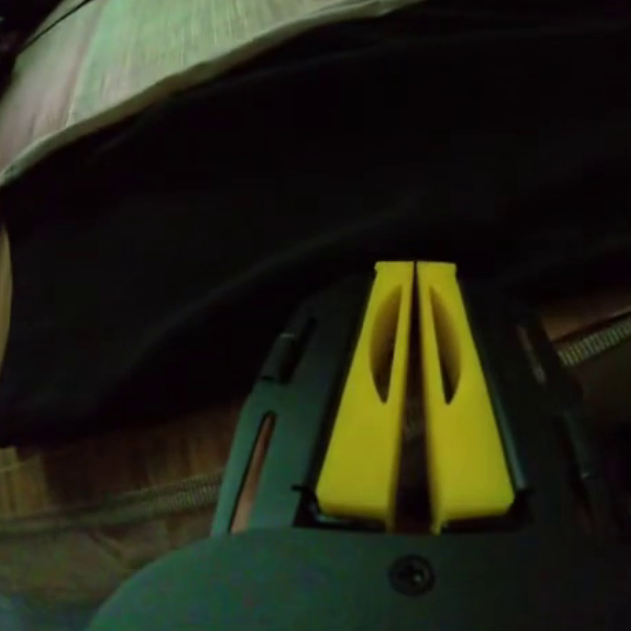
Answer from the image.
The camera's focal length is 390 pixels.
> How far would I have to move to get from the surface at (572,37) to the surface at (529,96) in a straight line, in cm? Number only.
8.2
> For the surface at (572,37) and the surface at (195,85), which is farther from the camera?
surface at (195,85)
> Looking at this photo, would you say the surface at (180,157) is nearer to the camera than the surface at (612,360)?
No
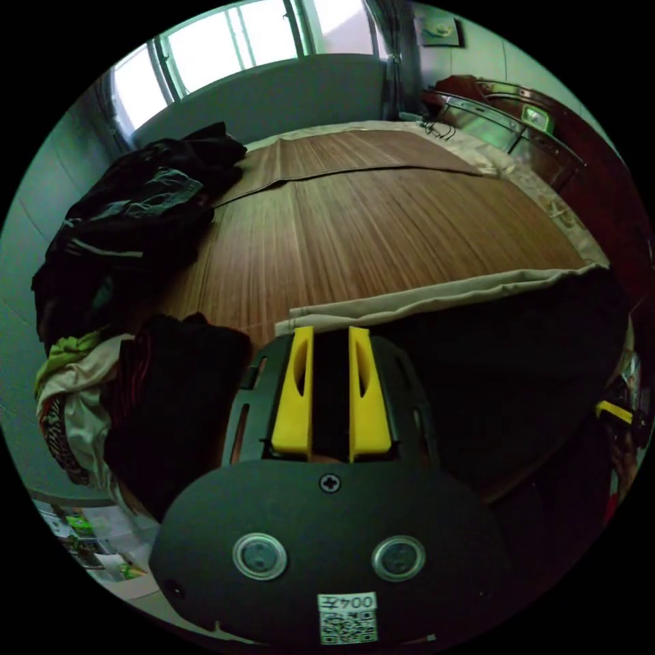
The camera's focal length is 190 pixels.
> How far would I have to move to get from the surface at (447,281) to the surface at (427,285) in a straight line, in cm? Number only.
4.9
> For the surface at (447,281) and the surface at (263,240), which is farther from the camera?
surface at (263,240)
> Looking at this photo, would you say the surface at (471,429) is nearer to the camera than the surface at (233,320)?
Yes
